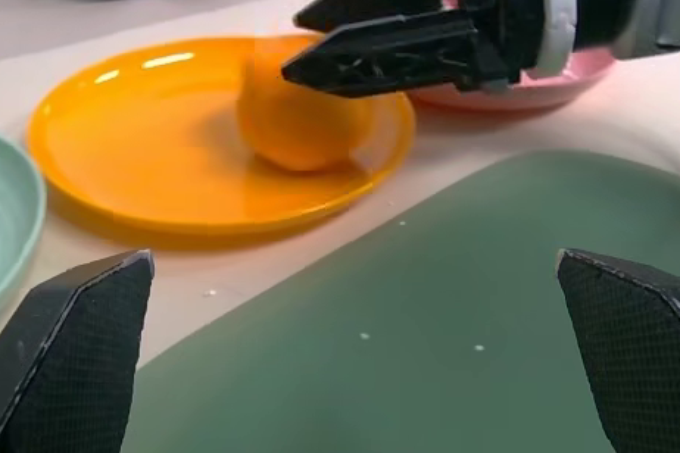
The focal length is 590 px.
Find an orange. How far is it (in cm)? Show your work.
Position in the image: (299, 128)
Edges: (249, 55), (344, 162)
Span in the image = √((344 − 249)² + (162 − 55)²) = 143 px
Actual span ≈ 6.7 cm
Depth = focal length × actual span ÷ span in the image = 590 × 6.7 ÷ 143 = 27.6 cm
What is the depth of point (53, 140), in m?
0.30
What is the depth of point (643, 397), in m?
0.08
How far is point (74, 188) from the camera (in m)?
0.27
